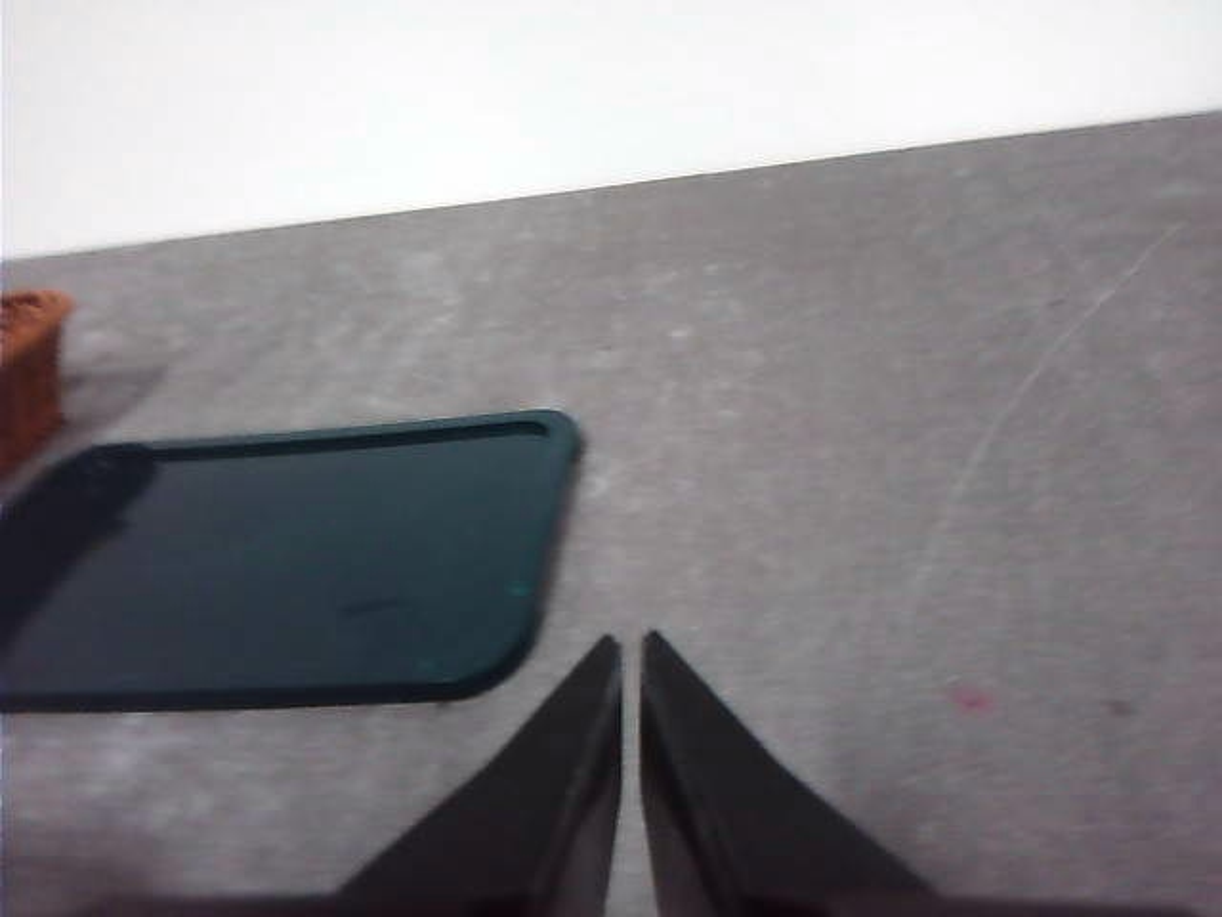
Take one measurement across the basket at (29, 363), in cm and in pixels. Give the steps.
Real span ≈ 8.8 cm
Edge pixels: (37, 291), (37, 453)
Apparent span = 453 - 291 = 162 px
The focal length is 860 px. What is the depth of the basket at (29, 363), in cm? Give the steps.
Distance from the camera = focal length × real span / apparent span = 860 × 8.8 / 162 = 46.7 cm
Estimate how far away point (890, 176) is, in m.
0.613
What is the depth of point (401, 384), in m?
0.463
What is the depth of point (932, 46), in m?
0.599
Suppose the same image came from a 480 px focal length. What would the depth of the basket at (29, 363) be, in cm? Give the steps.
Distance from the camera = focal length × real span / apparent span = 480 × 8.8 / 162 = 26.1 cm
